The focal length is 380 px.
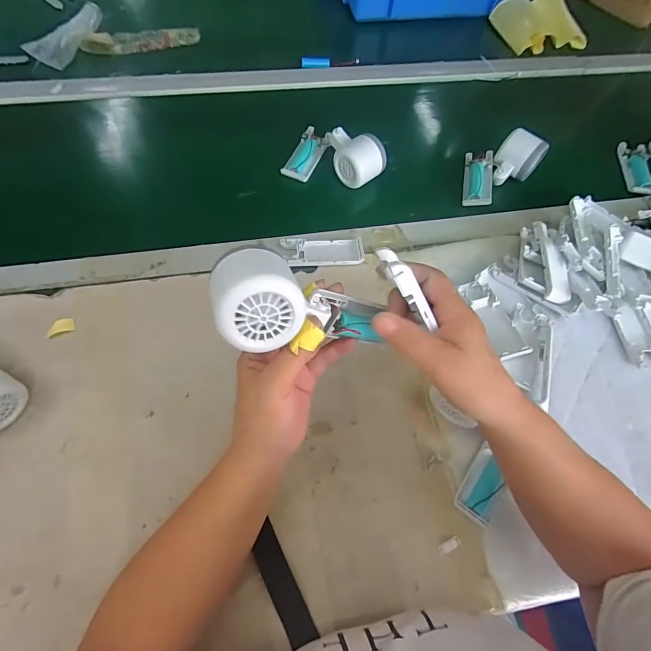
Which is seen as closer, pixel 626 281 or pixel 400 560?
pixel 400 560

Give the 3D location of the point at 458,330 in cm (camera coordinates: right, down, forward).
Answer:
(9.2, 0.3, 26.4)

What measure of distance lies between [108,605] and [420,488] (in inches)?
11.11

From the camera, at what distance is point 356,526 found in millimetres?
376

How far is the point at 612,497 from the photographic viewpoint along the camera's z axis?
279mm

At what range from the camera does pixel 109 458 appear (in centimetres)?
39.0

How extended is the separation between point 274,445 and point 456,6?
87.1 cm

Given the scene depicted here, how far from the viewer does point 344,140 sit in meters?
0.53

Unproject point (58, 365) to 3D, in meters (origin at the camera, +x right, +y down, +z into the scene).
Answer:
(-0.296, 0.044, 0.424)

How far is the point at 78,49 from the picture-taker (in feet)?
2.07

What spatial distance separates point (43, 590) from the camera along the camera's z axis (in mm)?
340

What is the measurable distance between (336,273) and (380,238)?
8.3 centimetres

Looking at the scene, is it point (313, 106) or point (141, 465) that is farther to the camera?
point (313, 106)

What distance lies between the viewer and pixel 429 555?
368mm

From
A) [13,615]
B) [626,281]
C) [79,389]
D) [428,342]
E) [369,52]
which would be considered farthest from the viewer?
[369,52]

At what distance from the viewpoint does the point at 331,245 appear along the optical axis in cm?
50.1

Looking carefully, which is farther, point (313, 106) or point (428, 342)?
point (313, 106)

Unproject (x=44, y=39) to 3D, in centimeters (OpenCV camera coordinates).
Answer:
(-47.1, -48.0, 64.1)

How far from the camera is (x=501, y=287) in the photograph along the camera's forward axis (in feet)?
1.54

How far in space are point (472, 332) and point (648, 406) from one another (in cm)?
33.0

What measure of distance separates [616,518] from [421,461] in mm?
169

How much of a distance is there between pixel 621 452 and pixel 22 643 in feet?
1.97

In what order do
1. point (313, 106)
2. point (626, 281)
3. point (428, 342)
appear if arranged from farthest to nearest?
point (313, 106)
point (626, 281)
point (428, 342)
